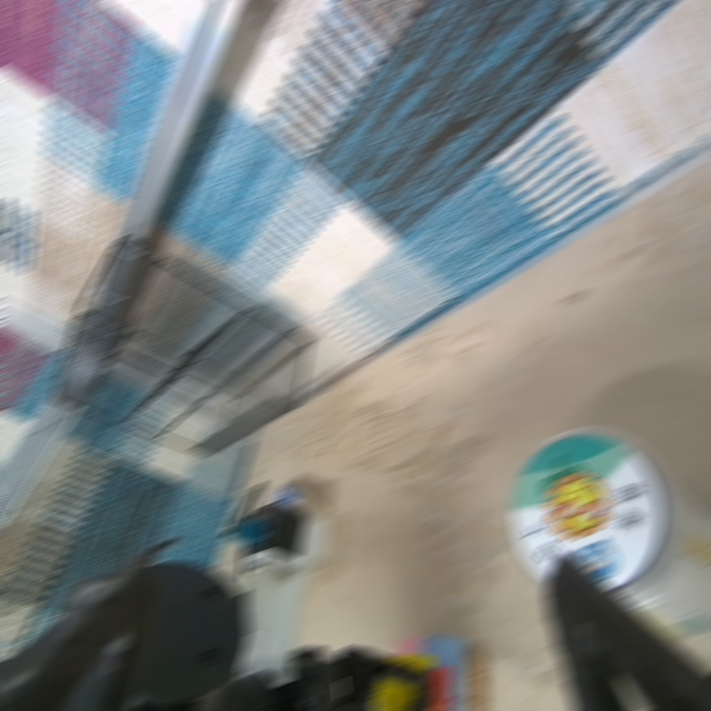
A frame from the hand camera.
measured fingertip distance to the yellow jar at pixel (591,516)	165 mm
